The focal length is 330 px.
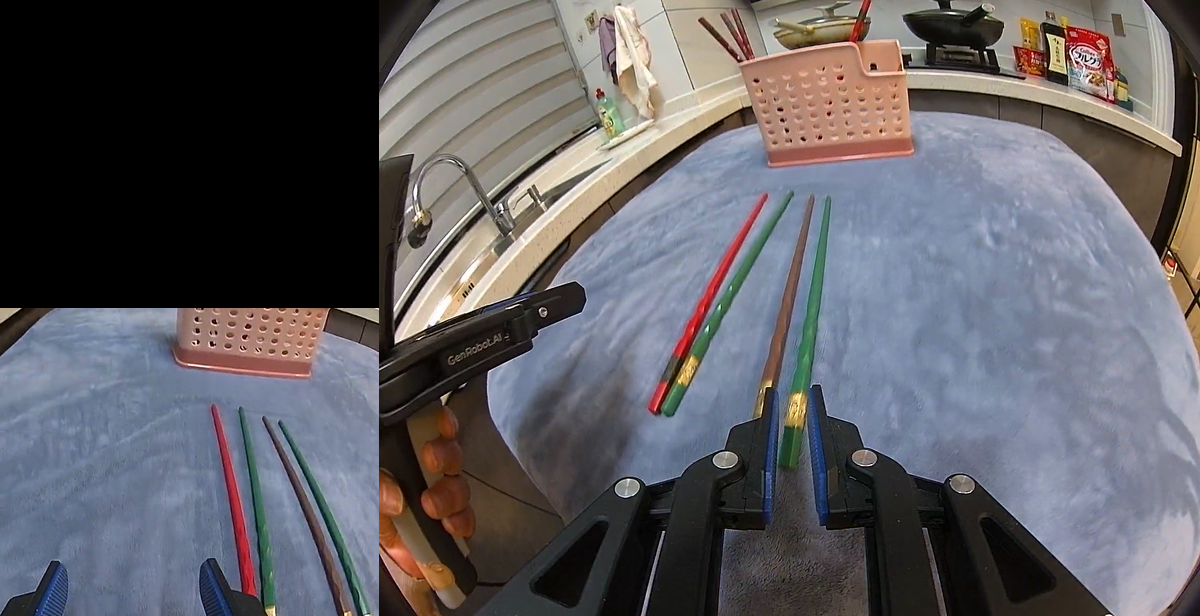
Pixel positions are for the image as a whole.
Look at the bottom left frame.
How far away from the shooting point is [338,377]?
0.438m

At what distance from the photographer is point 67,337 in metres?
0.413

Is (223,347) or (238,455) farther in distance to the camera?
(223,347)

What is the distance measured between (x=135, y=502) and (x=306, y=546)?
0.415 ft

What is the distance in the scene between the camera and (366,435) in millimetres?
338

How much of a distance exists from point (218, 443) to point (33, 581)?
0.185m

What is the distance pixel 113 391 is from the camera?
1.045ft

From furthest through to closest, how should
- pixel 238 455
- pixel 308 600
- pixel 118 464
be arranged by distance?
pixel 238 455 > pixel 118 464 > pixel 308 600

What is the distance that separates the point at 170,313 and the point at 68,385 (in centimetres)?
28.7

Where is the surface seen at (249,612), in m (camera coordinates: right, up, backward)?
(0.019, -0.043, -0.087)

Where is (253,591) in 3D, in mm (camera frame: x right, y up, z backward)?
(40, -76, -181)

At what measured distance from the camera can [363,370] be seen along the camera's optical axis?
0.486m

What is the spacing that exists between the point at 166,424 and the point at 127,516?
106 mm

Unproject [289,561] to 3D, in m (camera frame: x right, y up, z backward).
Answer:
(0.070, -0.065, -0.207)

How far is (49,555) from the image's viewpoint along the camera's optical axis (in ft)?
0.593

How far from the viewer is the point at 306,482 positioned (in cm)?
26.4

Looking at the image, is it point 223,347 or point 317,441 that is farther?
point 223,347

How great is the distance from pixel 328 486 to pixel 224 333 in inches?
8.04

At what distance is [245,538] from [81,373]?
9.95 inches

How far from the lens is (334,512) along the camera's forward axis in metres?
0.246

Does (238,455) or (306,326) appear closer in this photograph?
(238,455)

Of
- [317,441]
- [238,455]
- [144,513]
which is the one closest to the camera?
[144,513]

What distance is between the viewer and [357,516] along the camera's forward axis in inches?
9.74
